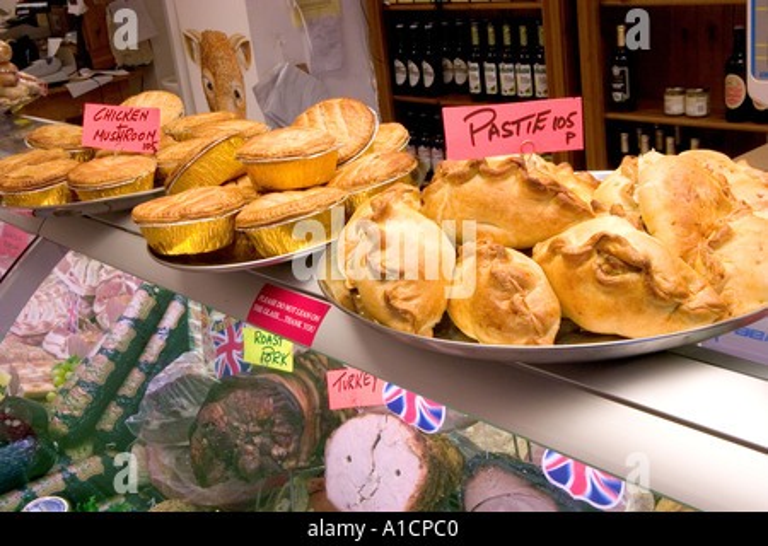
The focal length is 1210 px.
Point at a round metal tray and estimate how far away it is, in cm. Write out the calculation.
Pixel: (229, 265)
Endpoints: (152, 258), (323, 251)
Size in pixels = √((323 - 152)² + (258 - 251)²) = 171 px
Actual size ≈ 18.9 cm
Depth = focal length × actual size / size in pixels = 1210 × 18.9 / 171 = 133.7 cm
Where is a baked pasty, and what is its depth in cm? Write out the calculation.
Pixel: (625, 282)
Endpoints: (535, 248), (724, 316)
Size in pixels = √((724 - 535)² + (316 - 248)²) = 201 px
Actual size ≈ 17.3 cm
Depth = focal length × actual size / size in pixels = 1210 × 17.3 / 201 = 104.1 cm
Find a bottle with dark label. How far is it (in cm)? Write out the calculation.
Pixel: (738, 81)
Endpoints: (738, 26), (738, 120)
Size in pixels = 120 - 26 = 94 px
Actual size ≈ 22.6 cm
Depth = focal length × actual size / size in pixels = 1210 × 22.6 / 94 = 290.9 cm
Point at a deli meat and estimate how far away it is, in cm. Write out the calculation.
Pixel: (388, 466)
Endpoints: (325, 461), (459, 471)
Size in pixels = √((459 - 325)² + (471 - 461)²) = 134 px
Actual size ≈ 16.8 cm
Depth = focal length × actual size / size in pixels = 1210 × 16.8 / 134 = 151.7 cm
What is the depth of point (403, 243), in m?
1.116
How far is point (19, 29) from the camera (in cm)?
375.2
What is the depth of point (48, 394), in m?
1.907
